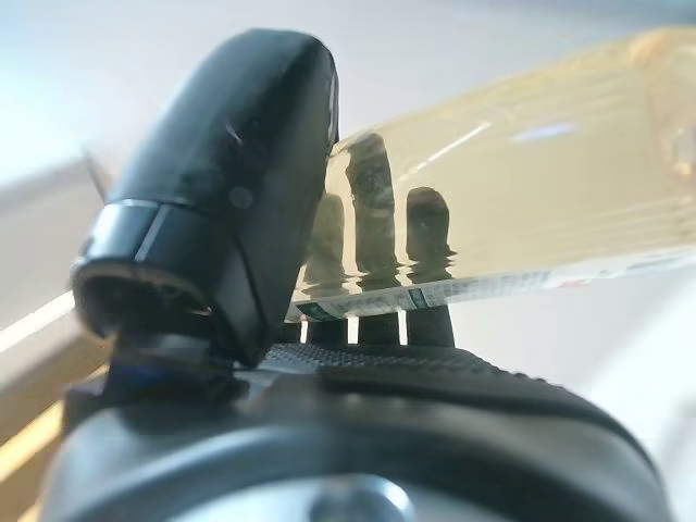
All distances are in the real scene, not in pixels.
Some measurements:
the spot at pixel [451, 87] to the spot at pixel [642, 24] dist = 10 centimeters.
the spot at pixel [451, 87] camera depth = 23 centimeters.
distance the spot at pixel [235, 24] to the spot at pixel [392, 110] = 16 centimeters.
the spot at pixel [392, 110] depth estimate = 26 centimeters.
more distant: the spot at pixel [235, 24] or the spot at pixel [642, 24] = The spot at pixel [235, 24].
